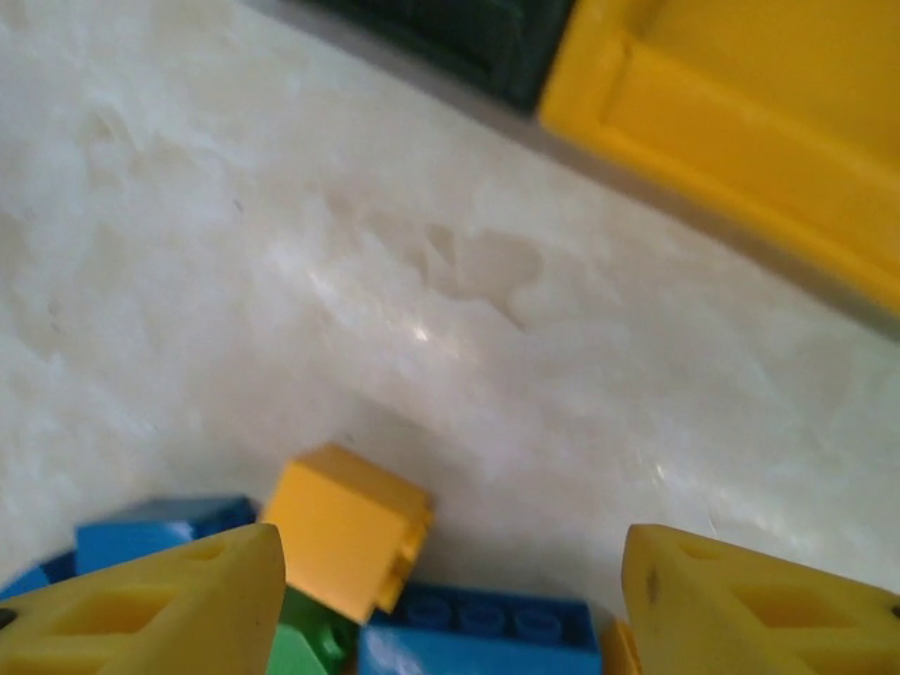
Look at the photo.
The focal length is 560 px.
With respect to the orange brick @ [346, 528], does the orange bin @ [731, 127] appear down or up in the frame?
up
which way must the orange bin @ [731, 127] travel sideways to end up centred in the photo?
left
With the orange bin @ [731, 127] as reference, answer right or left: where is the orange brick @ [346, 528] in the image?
left
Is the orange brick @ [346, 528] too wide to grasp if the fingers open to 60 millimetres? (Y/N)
N
